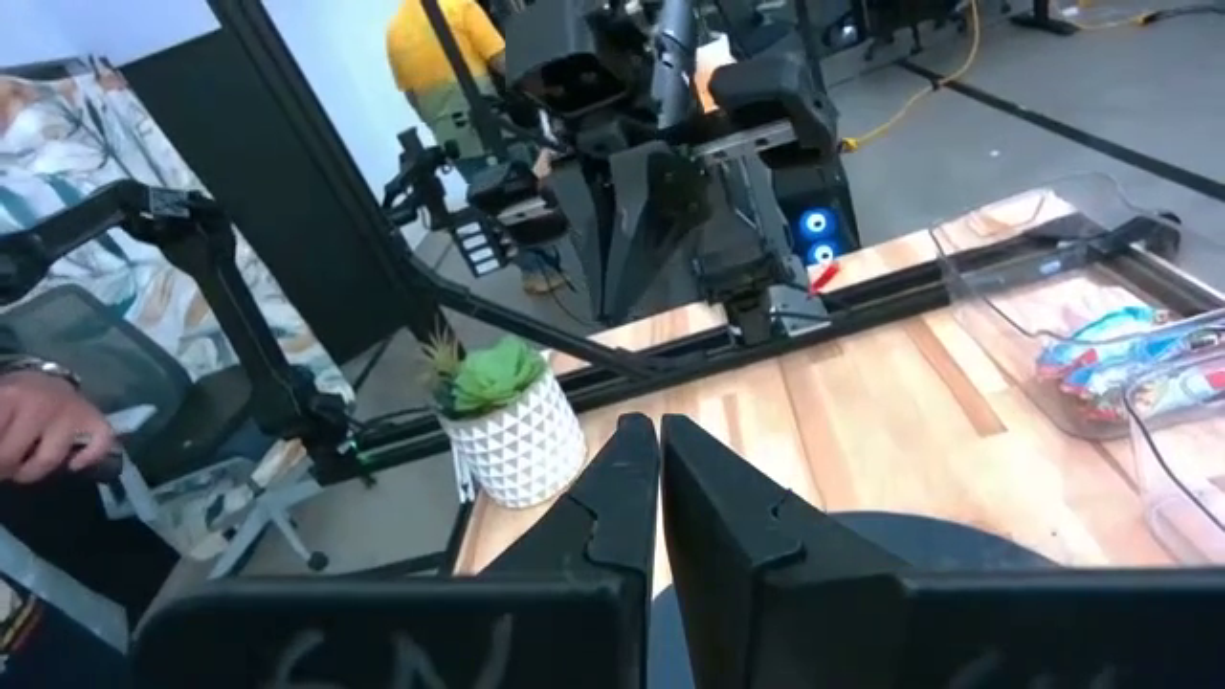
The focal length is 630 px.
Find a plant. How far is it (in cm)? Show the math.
Location: (479, 383)
Endpoints: (433, 376), (540, 376)
Size in the image = 540 - 433 = 107 px
Physical size ≈ 11.5 cm
Distance = focal length · physical size / size in the image = 630 · 11.5 / 107 = 67.7 cm
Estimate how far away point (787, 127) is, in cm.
26.9
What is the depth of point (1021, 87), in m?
3.22
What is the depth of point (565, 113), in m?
0.30
